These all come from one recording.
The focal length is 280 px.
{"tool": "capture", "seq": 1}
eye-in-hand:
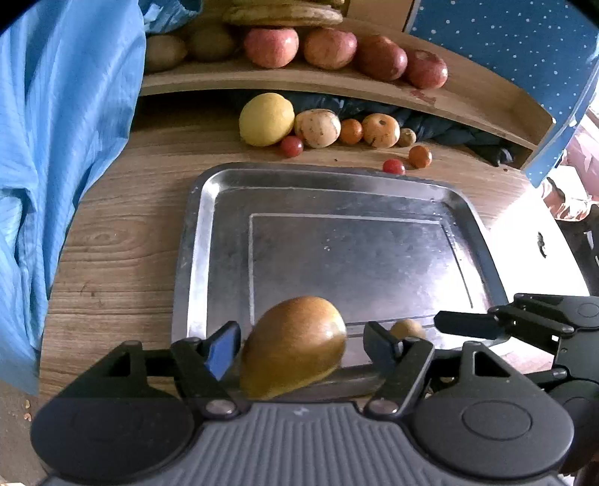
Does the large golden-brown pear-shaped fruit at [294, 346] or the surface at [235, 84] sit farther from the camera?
The surface at [235, 84]

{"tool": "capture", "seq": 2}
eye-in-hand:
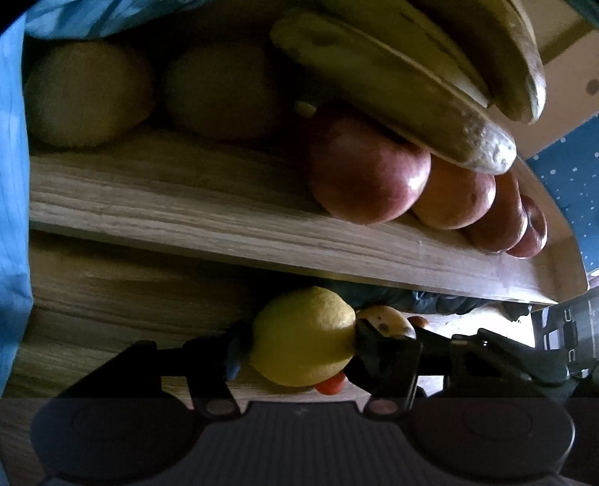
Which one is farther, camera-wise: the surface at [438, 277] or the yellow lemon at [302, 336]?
The surface at [438, 277]

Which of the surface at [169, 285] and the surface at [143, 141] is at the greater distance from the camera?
The surface at [169, 285]

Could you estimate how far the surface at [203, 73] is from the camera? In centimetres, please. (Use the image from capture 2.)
8.6 centimeters

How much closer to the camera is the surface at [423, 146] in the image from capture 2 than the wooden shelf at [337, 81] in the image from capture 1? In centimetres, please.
18.4 centimeters

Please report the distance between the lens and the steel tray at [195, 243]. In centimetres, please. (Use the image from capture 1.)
19.4 centimeters

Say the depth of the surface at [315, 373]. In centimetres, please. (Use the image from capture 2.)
13.3 centimeters

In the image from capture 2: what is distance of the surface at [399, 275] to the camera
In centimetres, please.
15.2 centimeters

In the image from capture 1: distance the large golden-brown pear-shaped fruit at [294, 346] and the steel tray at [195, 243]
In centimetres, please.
11.2 centimeters

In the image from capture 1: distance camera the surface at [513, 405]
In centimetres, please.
4.8 centimeters

